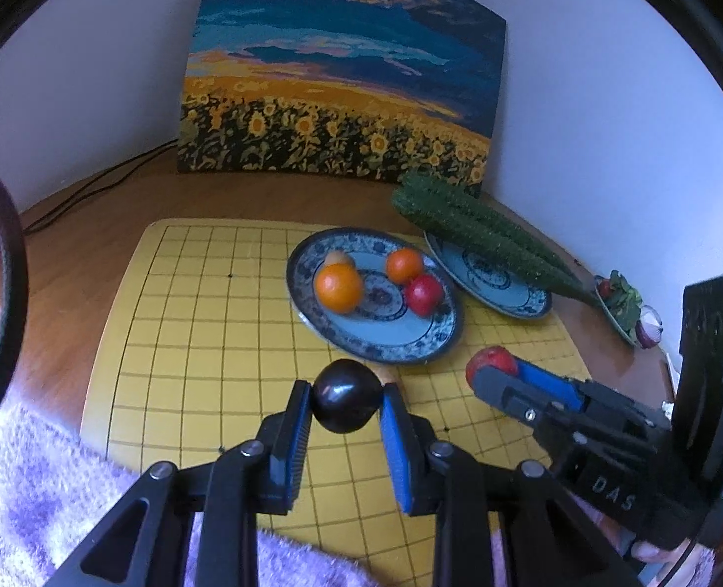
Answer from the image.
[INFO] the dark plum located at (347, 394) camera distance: 105mm
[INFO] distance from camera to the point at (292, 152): 367mm
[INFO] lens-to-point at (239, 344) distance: 185mm
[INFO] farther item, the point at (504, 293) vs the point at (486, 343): the point at (504, 293)
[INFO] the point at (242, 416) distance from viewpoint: 153mm
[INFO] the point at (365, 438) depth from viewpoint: 166mm
